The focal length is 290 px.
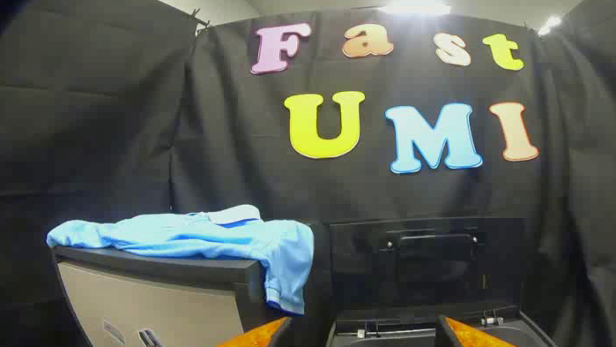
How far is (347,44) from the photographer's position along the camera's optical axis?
47.11 inches

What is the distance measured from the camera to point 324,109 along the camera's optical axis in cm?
115.3

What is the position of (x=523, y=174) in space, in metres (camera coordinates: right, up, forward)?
(0.835, 0.023, 0.910)

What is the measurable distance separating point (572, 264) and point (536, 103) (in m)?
0.832

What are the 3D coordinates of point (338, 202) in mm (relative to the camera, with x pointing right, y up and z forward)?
(113, -123, 1062)

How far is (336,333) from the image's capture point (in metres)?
0.427

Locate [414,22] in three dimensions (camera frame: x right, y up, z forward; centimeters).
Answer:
(46.1, 87.7, 117.3)

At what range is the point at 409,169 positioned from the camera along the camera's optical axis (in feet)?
3.317

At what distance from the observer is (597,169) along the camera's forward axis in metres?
0.670

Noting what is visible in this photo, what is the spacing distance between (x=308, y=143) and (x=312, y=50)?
514 millimetres

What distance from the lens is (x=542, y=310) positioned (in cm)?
78.9

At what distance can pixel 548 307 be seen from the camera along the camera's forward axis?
2.552 feet

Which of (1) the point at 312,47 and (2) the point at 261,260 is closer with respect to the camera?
(2) the point at 261,260

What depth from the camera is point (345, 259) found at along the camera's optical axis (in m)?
0.457

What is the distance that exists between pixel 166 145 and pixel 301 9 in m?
2.061

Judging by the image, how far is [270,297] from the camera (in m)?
0.262

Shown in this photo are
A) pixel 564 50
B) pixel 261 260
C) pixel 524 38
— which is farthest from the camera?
pixel 524 38

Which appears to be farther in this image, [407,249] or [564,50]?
[564,50]

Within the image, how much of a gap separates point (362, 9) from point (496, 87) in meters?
0.801

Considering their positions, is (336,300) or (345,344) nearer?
(345,344)

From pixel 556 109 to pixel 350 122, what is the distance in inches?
36.83

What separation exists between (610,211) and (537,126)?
1.714 feet

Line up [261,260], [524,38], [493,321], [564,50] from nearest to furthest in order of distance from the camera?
[261,260], [493,321], [564,50], [524,38]
